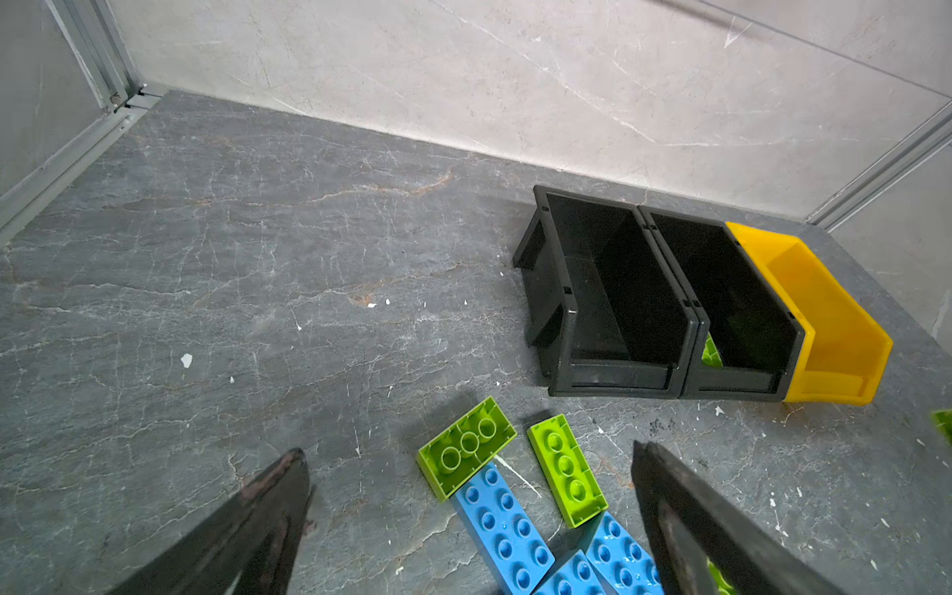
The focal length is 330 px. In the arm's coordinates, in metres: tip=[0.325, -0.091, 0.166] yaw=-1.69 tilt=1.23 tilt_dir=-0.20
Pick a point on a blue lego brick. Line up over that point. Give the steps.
Blue lego brick: at (510, 544)
Going straight down, the gripper lands at: (414, 551)
Offset right in the picture ~ 0.055 m
Offset up in the picture ~ 0.002 m
Picture right, in the arm's axes = (cos(yaw), sin(yaw)) = (cos(-1.69), sin(-1.69)) = (-0.119, -0.993)
Picture up, in the arm's axes = (-sin(yaw), cos(yaw)) = (0.993, -0.119)
Move = offset right * picture right + offset up * picture up = 0.055 * (-0.119, -0.993) + 0.002 * (0.993, -0.119) = (-0.005, -0.055) m
Target = tip + move = (0.325, -0.091) + (-0.005, -0.055) = (0.320, -0.146) m
Distance to move = sqrt((-0.005)**2 + (-0.055)**2) = 0.055 m
Lined up already (within 0.02 m)? 0.055 >= 0.02, so no
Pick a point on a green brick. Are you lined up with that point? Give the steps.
Green brick: at (573, 484)
Going straight down, the gripper lands at: (414, 551)
Offset right in the picture ~ 0.108 m
Offset up in the picture ~ 0.036 m
Picture right, in the arm's axes = (cos(yaw), sin(yaw)) = (cos(-1.69), sin(-1.69)) = (-0.119, -0.993)
Picture up, in the arm's axes = (-sin(yaw), cos(yaw)) = (0.993, -0.119)
Move = offset right * picture right + offset up * picture up = 0.108 * (-0.119, -0.993) + 0.036 * (0.993, -0.119) = (0.023, -0.112) m
Target = tip + move = (0.325, -0.091) + (0.023, -0.112) = (0.348, -0.203) m
Distance to move = sqrt(0.023**2 + (-0.112)**2) = 0.114 m
Lined up (within 0.02 m)? 0.114 >= 0.02, so no
